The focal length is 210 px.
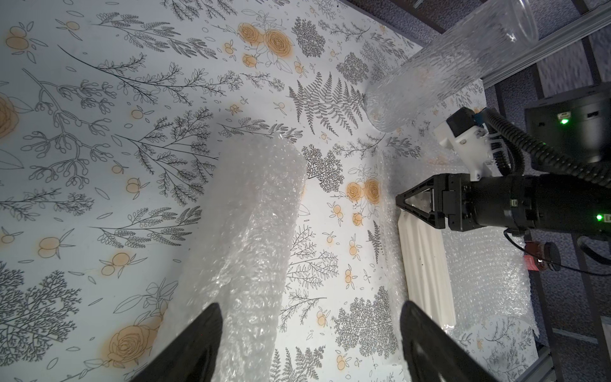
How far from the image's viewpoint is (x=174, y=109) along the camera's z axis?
230 mm

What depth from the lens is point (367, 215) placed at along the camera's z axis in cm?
33.6

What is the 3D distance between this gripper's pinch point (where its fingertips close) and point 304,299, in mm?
185

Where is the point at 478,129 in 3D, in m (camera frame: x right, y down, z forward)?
(0.202, -0.068, 0.254)

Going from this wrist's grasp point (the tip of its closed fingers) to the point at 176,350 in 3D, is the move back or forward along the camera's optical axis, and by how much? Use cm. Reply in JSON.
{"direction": "back", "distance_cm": 2.8}

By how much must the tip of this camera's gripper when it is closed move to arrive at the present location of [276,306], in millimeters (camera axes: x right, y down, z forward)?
(-27, 41, 84)

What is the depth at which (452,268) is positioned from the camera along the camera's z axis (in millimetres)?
401

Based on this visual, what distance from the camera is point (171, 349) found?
0.068 meters

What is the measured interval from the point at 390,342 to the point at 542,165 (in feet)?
0.910

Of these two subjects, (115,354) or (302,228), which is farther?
(302,228)

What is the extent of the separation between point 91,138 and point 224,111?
12.2cm

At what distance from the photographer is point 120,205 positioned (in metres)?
0.195

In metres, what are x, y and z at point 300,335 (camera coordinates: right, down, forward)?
(-0.010, 0.161, 0.254)

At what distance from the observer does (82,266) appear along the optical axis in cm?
17.6

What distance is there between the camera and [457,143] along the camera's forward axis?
273mm

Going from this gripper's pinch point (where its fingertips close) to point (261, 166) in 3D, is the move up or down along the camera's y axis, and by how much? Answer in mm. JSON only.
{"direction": "up", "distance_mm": 69}

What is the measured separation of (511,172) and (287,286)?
0.946 feet

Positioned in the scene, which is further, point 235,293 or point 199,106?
point 199,106

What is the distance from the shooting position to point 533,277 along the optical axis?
1.917 ft

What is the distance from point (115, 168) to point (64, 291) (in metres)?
0.099

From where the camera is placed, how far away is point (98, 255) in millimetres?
182

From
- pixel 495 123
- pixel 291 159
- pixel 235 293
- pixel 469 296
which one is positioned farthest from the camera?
pixel 469 296

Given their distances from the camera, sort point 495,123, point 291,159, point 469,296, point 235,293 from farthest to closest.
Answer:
point 469,296
point 495,123
point 291,159
point 235,293

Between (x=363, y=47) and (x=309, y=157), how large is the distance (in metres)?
0.250

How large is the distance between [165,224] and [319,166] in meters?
0.194

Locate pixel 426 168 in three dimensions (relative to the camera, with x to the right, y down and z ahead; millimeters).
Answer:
(236, -40, 431)

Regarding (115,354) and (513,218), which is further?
(513,218)
